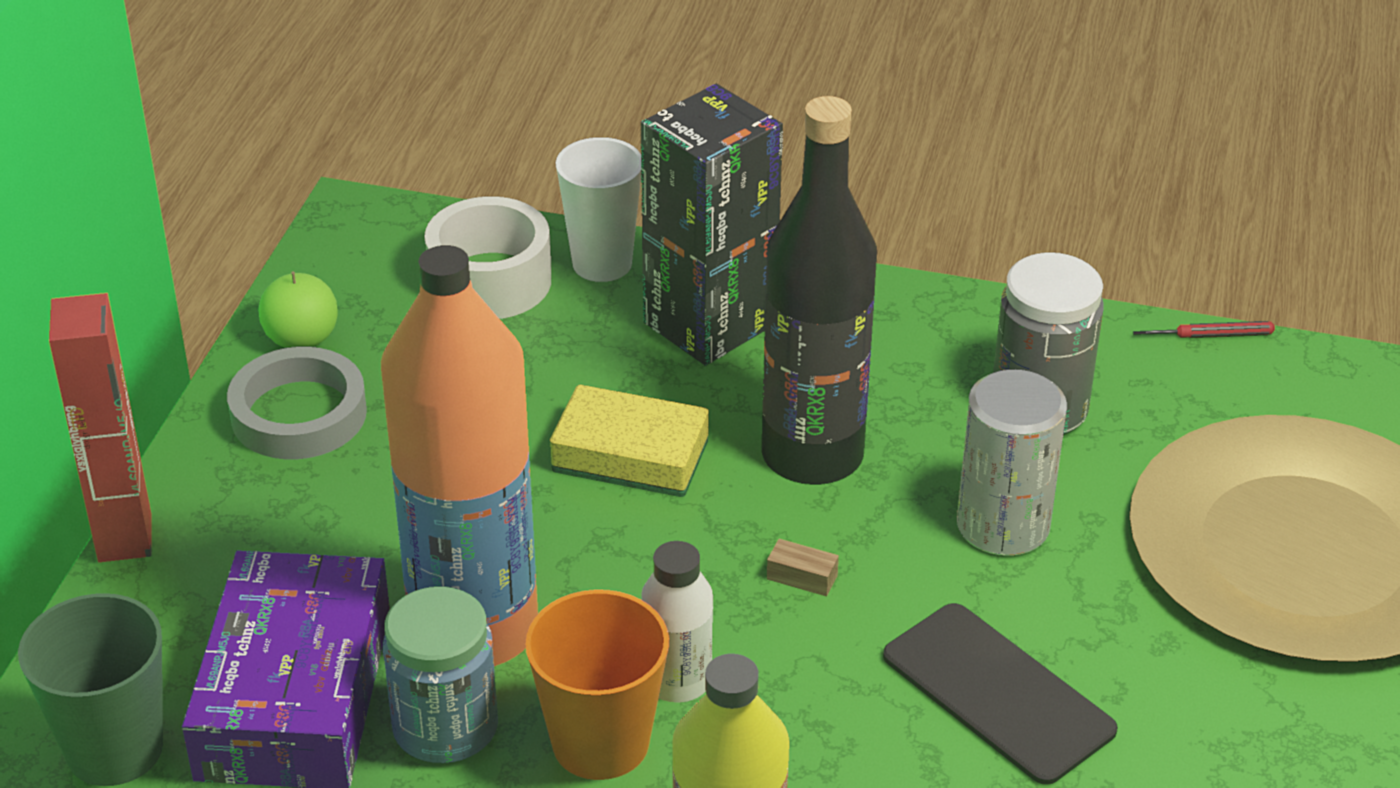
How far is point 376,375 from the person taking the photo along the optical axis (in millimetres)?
1847

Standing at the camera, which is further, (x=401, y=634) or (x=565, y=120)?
(x=565, y=120)

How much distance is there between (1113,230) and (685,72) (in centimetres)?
75.9

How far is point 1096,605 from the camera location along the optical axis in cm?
166.4

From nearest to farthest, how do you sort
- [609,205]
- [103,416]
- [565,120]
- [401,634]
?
[401,634] → [103,416] → [609,205] → [565,120]

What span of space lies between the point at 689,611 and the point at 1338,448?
1.750 ft

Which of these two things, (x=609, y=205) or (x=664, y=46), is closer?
(x=609, y=205)

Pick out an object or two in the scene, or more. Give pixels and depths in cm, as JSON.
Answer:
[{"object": "cup", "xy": [600, 205], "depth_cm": 187.6}, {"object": "bottle", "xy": [462, 450], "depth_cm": 148.9}]

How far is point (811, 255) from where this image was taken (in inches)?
64.15

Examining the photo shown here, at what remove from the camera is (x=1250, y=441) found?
1.774 meters

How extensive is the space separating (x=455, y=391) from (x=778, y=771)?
11.87 inches

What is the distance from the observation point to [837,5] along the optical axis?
13.252 ft

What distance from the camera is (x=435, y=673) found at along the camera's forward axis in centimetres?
149.9

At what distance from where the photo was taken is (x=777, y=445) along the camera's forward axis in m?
1.746

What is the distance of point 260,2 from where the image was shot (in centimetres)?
404.0

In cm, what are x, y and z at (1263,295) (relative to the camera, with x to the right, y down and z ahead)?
(80.4, -14.1, 345.2)

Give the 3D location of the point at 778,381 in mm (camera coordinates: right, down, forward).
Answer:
(55, -9, 1707)

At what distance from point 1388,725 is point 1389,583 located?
0.425ft
